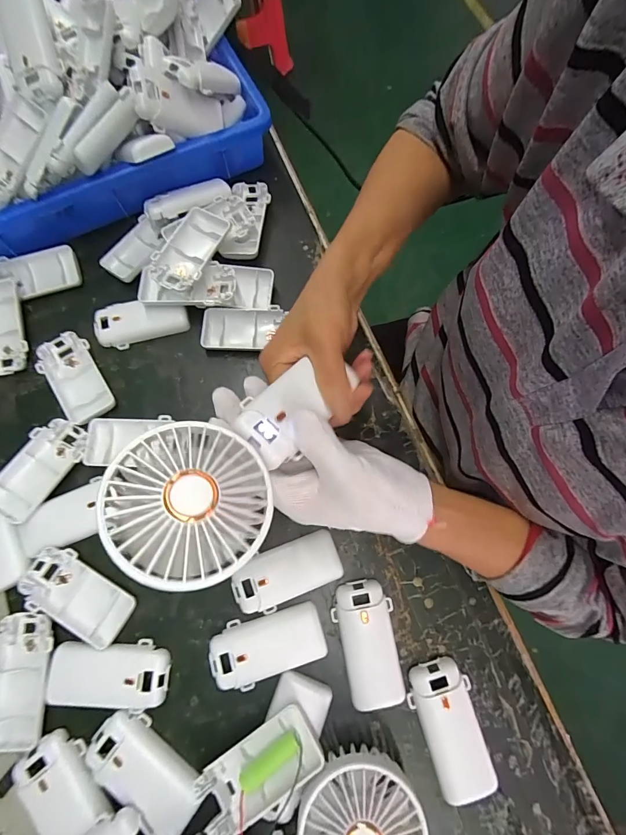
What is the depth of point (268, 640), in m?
0.311
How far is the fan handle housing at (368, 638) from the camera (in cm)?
32.2
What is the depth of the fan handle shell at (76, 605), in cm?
32.6
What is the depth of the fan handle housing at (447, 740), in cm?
30.2
